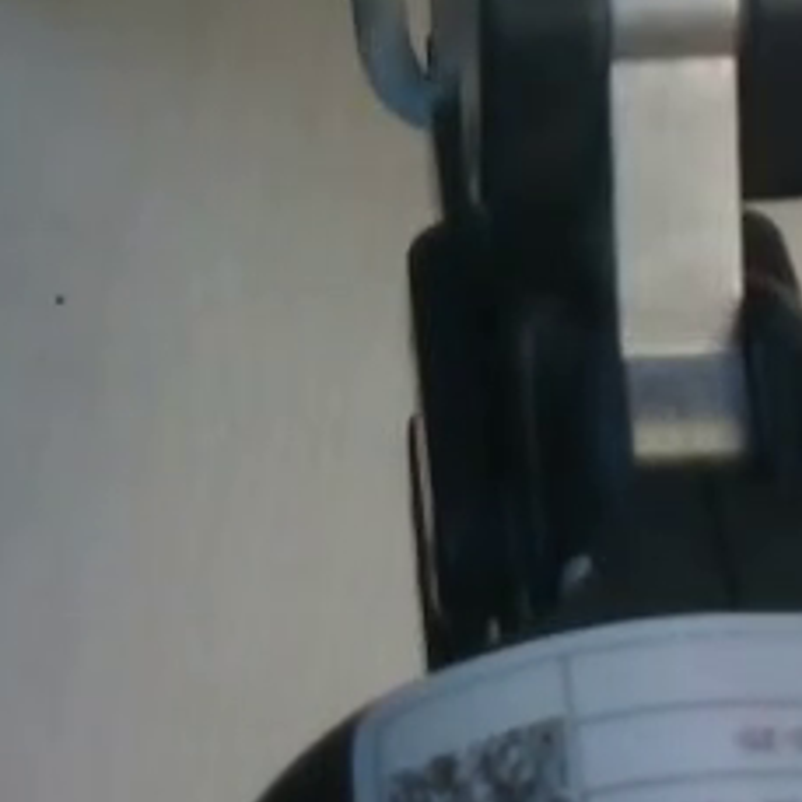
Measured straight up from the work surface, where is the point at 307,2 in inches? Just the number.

0.0

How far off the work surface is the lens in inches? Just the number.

21.0

